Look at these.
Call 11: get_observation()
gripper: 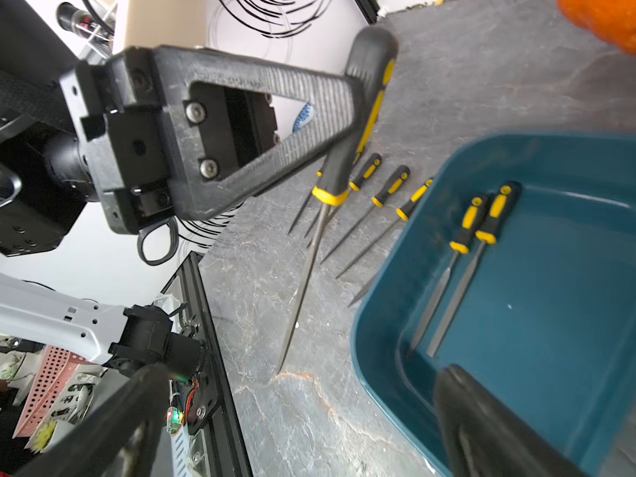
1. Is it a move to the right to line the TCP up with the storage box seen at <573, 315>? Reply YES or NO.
YES.
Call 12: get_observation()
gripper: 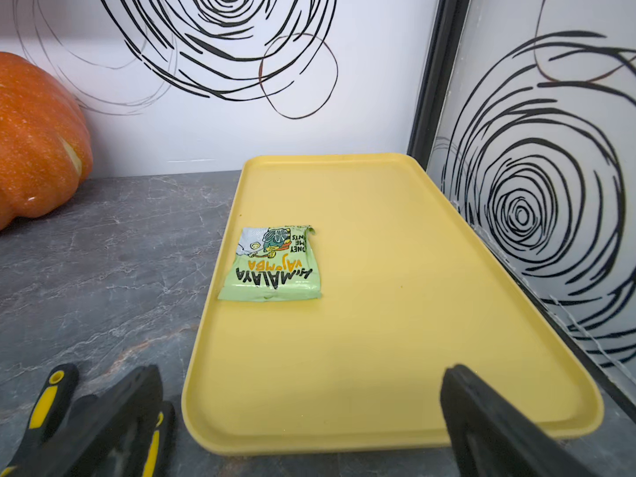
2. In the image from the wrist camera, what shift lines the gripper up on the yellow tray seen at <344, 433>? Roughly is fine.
3 cm to the right, 11 cm down.
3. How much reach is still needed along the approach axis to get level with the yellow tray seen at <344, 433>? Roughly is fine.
4 cm.
